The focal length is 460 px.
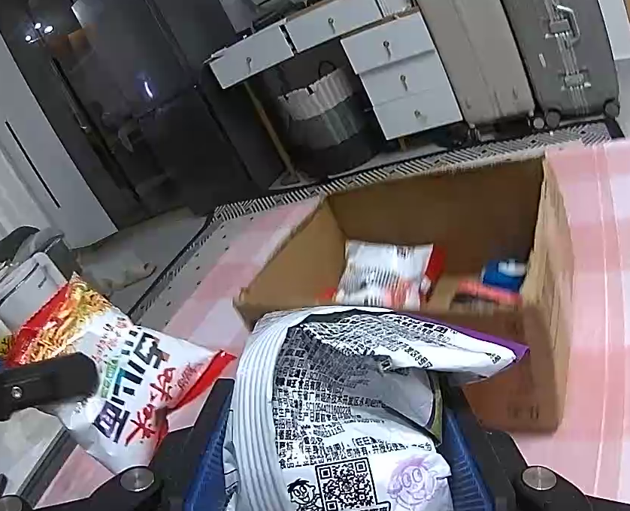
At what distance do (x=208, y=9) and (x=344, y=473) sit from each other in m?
2.781

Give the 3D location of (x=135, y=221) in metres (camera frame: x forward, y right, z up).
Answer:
(3.306, -1.357, 0.267)

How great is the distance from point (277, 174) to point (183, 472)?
2.611m

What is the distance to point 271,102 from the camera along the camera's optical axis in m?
2.368

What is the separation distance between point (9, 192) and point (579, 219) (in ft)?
13.604

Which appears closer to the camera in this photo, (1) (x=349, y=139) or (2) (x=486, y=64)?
(2) (x=486, y=64)

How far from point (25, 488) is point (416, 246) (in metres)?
0.779

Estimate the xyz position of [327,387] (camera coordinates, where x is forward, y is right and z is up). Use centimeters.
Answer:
(10.2, 0.3, -3.0)

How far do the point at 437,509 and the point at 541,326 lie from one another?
15.3 centimetres

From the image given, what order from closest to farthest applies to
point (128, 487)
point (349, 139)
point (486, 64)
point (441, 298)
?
point (128, 487) → point (441, 298) → point (486, 64) → point (349, 139)

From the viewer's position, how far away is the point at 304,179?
246.9cm

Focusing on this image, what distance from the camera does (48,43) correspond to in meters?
2.559

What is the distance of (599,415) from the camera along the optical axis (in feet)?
0.799

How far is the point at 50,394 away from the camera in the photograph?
14.4 centimetres

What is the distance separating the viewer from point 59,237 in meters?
1.991

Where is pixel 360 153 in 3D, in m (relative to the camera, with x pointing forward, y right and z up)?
(2.277, 0.226, 0.513)

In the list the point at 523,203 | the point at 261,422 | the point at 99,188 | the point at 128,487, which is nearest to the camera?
the point at 128,487

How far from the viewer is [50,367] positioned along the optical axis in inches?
5.78

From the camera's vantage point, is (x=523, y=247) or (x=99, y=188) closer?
(x=523, y=247)

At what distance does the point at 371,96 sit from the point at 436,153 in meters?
0.402

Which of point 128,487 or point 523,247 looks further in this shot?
point 523,247

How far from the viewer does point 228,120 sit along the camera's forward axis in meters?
2.403

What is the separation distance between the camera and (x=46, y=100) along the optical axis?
9.452ft
